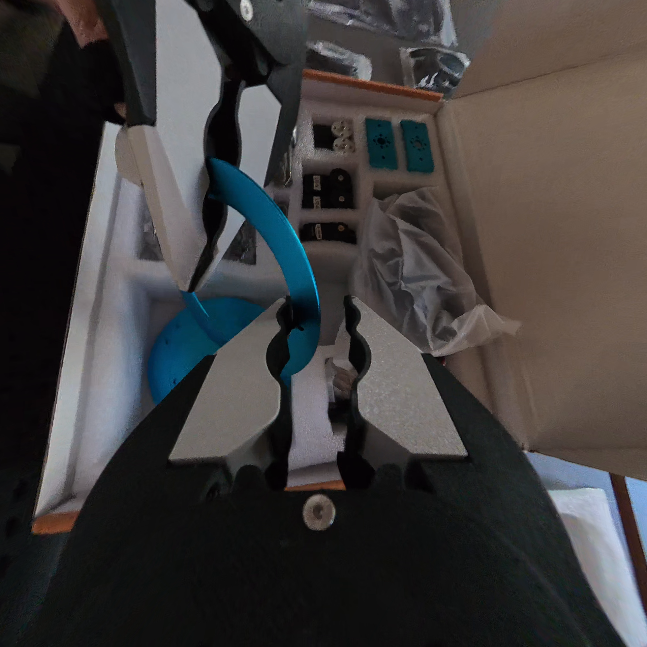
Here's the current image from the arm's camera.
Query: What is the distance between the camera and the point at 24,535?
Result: around 18.1cm
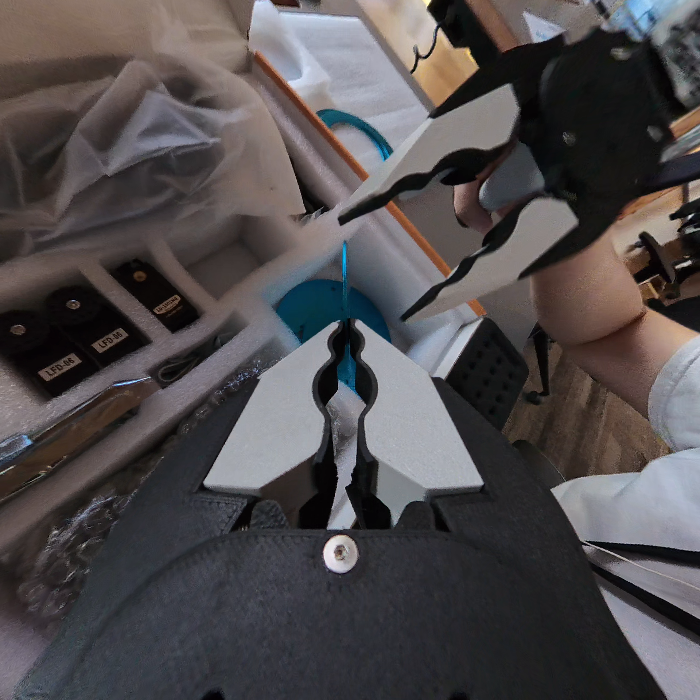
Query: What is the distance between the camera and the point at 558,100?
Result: around 14.1cm
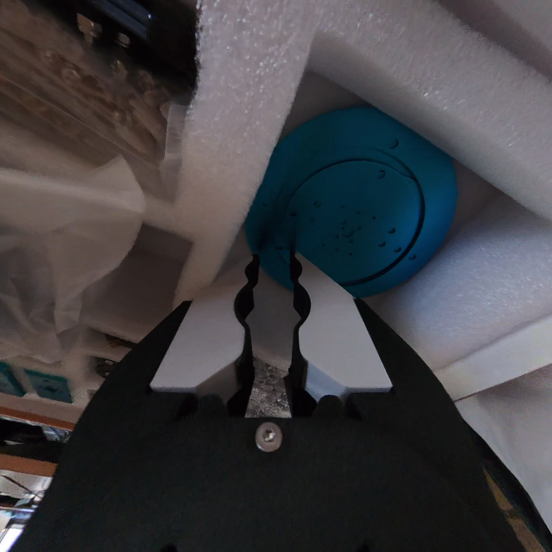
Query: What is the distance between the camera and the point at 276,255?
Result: around 15.4cm
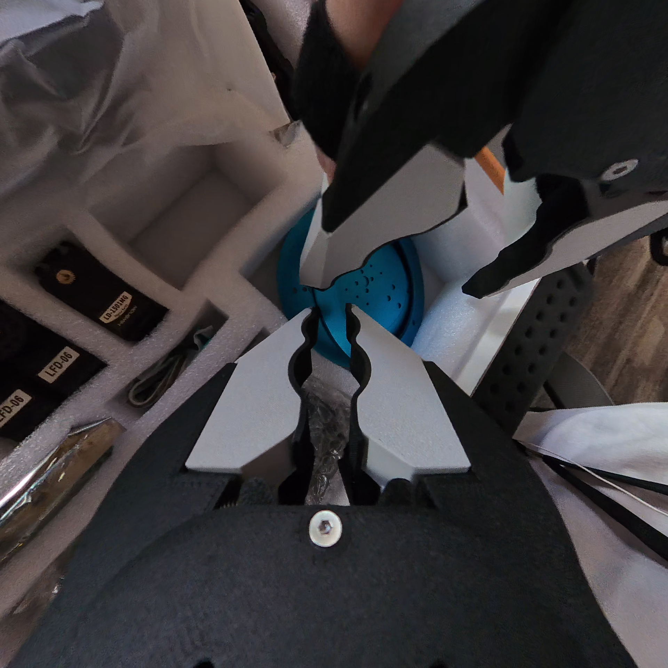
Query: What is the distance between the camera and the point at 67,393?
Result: around 11.8cm
